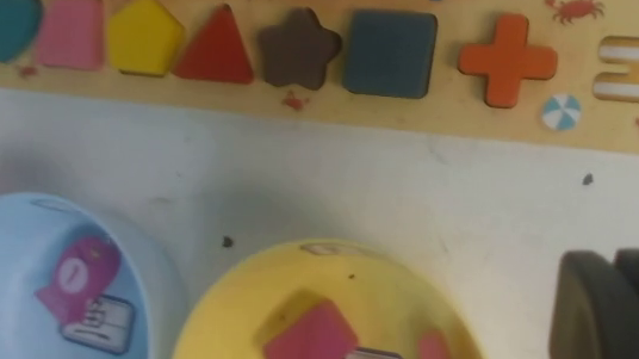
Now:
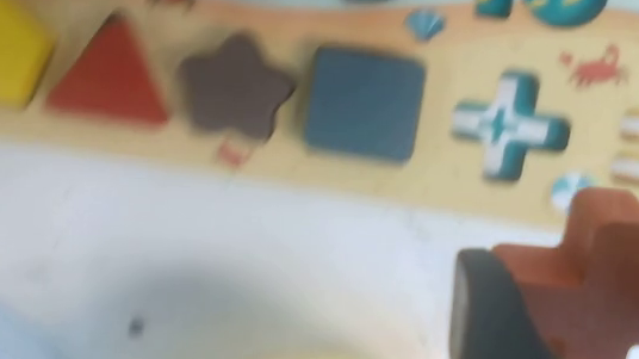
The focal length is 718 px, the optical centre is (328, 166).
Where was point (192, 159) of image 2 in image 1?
[269, 105]
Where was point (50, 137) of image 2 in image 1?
[179, 96]
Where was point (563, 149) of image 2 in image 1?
[552, 75]
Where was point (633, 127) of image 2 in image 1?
[612, 52]
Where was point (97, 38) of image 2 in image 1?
[209, 23]
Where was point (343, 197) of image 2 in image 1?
[378, 128]
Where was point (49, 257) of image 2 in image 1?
[174, 183]
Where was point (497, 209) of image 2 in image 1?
[500, 130]
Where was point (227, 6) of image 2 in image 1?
out of view
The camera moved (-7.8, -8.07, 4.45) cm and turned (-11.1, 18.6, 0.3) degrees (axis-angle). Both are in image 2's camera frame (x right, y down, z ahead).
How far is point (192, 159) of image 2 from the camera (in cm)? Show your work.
Same point in image 1: (269, 105)
Lens distortion: small
Without the rotation = (269, 105) rotated by (11.1, -18.6, -0.3) degrees = (10, -51)
Disparity in y = -51 − 159 = -210 px
Pixels from centre = -51 − 166 = -217 px
Depth = (focal length × move down − pixels from centre × move ahead) ÷ disparity = (718 × (-8.07) − (-217) × 4.45) ÷ (-210) = (-5794.26 − (-965.65)) ÷ (-210) = -4828.61 ÷ (-210) = 23.0 cm
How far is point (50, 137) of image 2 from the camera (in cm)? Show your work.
Same point in image 1: (179, 96)
Lens distortion: small
Without the rotation = (179, 96) rotated by (11.1, -18.6, -0.3) degrees = (-107, -69)
Disparity in y = -69 − 137 = -206 px
Pixels from centre = -69 − 166 = -235 px
Depth = (focal length × move down − pixels from centre × move ahead) ÷ disparity = (718 × (-8.07) − (-235) × 4.45) ÷ (-206) = (-5794.26 − (-1045.75)) ÷ (-206) = -4748.51 ÷ (-206) = 23.1 cm
